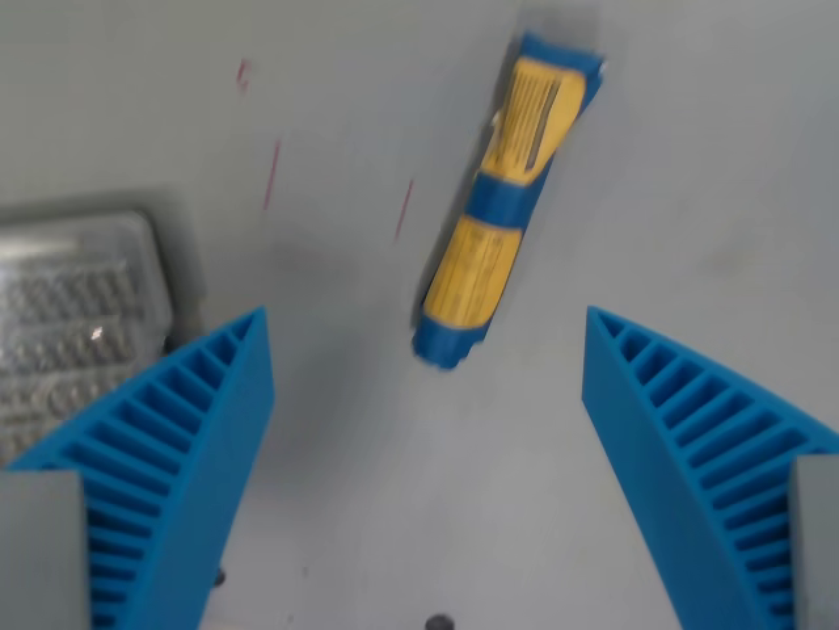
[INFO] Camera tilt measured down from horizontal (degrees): 68
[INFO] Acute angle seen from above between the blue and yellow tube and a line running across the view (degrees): 69
